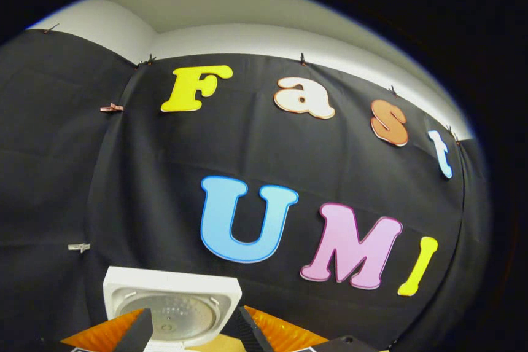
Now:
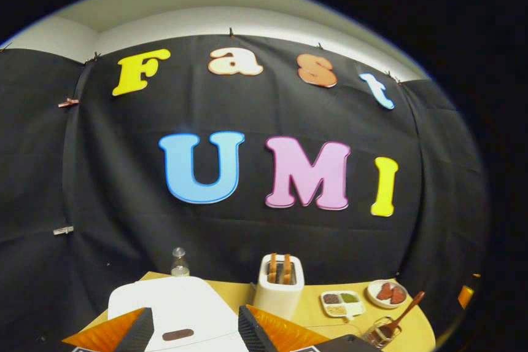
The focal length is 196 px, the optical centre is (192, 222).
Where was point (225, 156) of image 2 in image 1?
[272, 215]
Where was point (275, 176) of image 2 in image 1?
[319, 248]
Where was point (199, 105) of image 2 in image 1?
[256, 146]
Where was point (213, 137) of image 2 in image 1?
[264, 190]
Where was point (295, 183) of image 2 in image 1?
[337, 258]
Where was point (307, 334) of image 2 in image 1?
on the gripper
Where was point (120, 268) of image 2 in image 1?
hidden
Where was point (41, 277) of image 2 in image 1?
[44, 288]
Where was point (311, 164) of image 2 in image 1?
[359, 240]
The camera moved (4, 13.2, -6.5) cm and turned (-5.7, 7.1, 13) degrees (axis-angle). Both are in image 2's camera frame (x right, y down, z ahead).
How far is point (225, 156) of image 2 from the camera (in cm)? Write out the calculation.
Match in image 1: (272, 215)
Lens distortion: too large to triangulate
Estimated depth ~ 67.0 cm
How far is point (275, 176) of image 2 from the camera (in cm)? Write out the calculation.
Match in image 1: (319, 248)
Lens distortion: too large to triangulate
Estimated depth ~ 63.9 cm
